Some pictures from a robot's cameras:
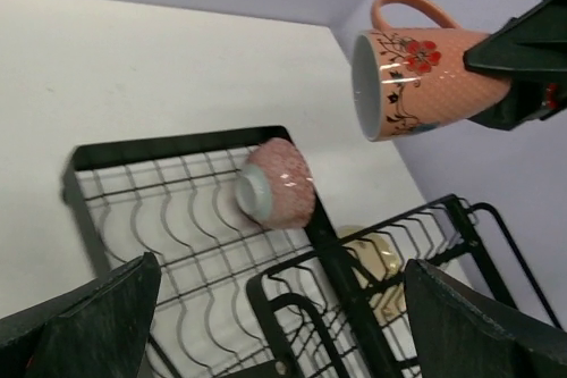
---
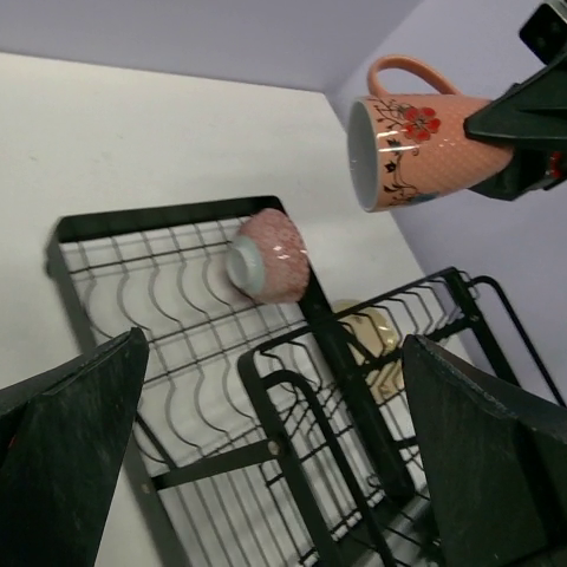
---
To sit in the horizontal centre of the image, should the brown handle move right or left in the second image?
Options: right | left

left

